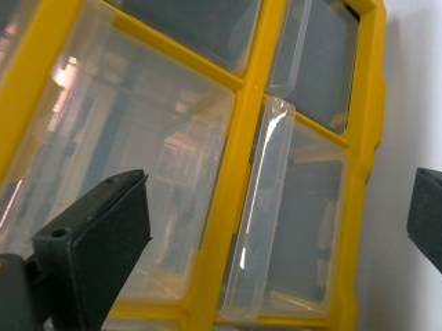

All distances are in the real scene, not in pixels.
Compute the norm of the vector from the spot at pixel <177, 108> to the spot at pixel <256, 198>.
62 mm.
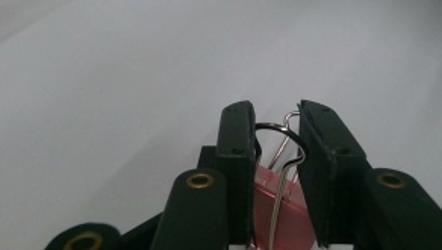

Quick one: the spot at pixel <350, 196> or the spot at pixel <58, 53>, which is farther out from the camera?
The spot at pixel <58, 53>.
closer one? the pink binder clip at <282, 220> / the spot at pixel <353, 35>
The pink binder clip at <282, 220>.
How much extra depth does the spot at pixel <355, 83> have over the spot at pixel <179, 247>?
111 mm.
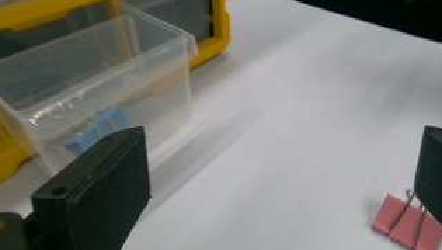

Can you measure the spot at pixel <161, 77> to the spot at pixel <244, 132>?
106 mm.
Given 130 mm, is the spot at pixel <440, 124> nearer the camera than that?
No.
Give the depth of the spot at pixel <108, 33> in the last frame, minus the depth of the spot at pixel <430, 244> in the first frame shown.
170 mm.
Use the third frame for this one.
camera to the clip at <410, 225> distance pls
200 mm.
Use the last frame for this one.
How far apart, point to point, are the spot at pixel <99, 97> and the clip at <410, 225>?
219 mm.
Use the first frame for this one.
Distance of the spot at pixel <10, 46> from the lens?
118 mm.
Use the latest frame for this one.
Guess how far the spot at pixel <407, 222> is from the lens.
201 mm.
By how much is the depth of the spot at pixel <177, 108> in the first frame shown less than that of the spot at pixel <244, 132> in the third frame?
138 mm.
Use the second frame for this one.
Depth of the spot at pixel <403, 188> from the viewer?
66 mm.
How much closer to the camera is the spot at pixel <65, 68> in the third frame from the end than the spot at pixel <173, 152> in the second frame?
22 mm.
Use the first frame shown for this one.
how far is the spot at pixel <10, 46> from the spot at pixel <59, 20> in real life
20 mm.
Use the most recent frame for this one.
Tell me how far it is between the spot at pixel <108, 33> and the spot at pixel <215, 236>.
177 mm.
